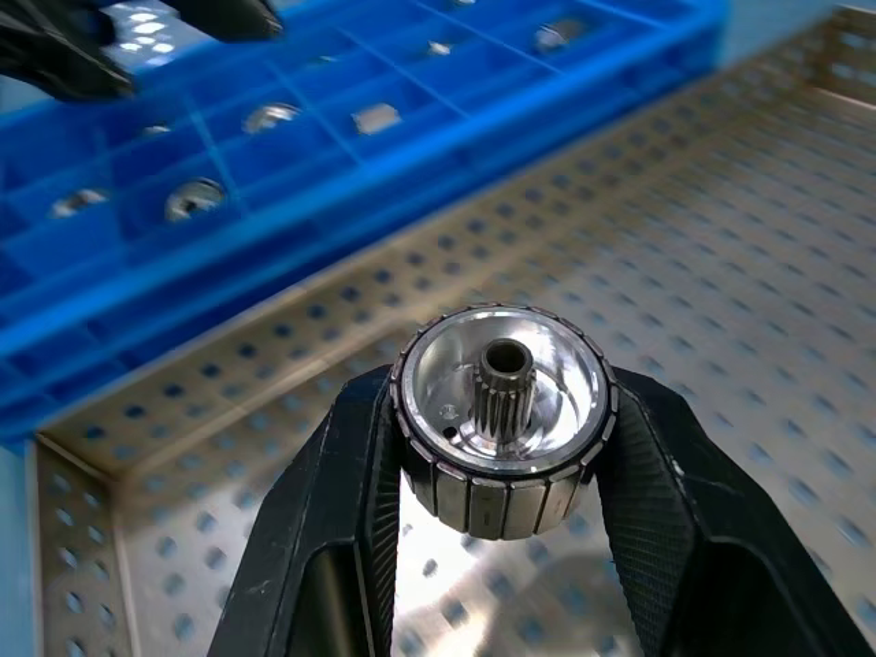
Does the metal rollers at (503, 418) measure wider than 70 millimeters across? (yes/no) No.
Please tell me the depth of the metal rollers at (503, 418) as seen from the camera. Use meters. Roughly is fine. Approximately 0.08 meters.
